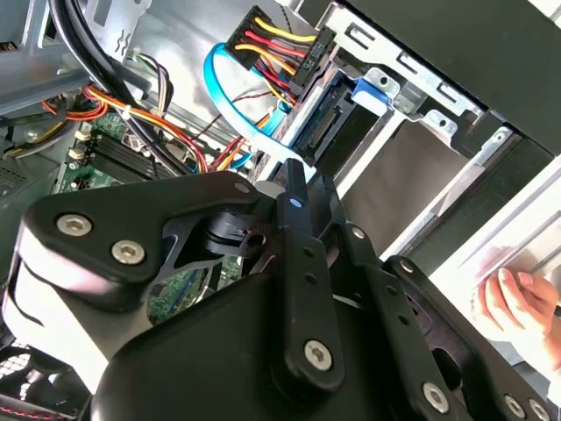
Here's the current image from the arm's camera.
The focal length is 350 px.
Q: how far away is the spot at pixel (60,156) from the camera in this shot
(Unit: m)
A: 0.343 m
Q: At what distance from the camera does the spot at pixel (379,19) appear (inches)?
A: 5.1 in
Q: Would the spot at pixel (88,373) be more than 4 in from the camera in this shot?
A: Nope
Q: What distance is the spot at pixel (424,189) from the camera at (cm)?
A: 21.0 cm
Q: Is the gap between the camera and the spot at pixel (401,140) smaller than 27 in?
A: Yep
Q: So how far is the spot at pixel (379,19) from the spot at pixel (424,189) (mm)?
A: 112 mm
